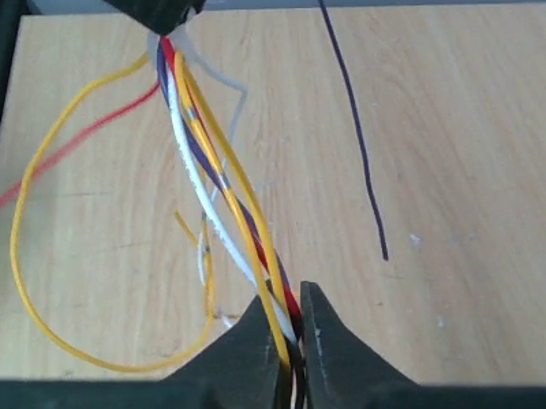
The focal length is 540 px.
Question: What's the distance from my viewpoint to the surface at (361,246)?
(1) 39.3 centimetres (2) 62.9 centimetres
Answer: 1

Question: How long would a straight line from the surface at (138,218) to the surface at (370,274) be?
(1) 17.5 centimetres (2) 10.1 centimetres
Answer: 1

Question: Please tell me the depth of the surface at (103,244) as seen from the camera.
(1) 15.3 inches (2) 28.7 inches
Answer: 1

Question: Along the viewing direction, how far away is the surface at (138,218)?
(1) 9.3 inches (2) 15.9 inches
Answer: 2

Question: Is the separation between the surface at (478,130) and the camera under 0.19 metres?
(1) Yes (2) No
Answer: 2

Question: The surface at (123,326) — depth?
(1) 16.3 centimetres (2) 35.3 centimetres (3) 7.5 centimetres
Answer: 2

